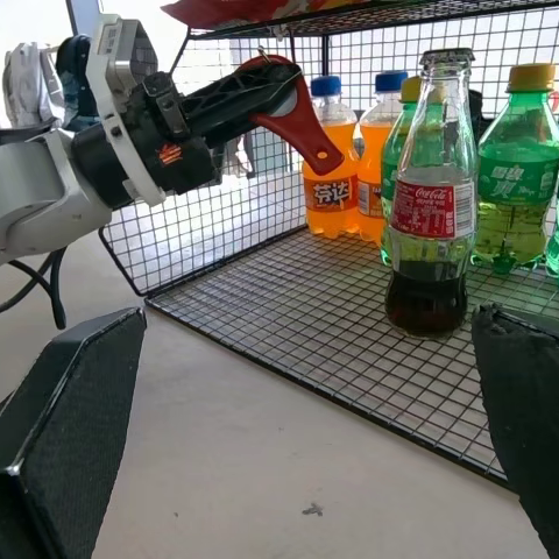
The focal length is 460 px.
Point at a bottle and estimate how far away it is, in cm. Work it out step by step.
Location: (521, 148)
Opposite edges: (497, 273), (538, 64)
Size in the image = √((538 − 497)² + (273 − 64)²) = 213 px
Physical size ≈ 15.8 cm
Depth = focal length × physical size / size in the image = 460 × 15.8 / 213 = 34.1 cm
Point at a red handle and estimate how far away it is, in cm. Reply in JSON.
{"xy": [298, 127], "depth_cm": 27.7}
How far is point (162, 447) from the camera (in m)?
0.25
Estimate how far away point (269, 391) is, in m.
0.28
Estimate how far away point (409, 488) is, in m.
0.21
